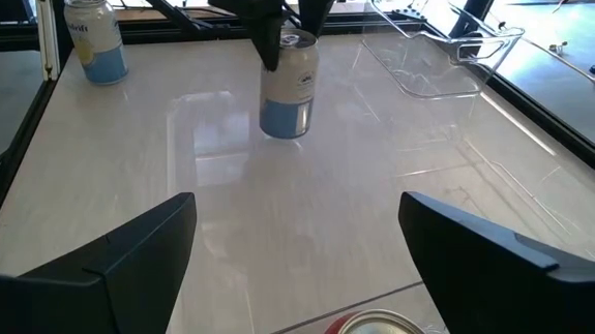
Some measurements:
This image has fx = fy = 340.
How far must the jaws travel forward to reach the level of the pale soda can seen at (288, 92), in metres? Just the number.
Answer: 0.279
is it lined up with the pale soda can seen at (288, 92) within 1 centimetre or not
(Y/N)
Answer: N
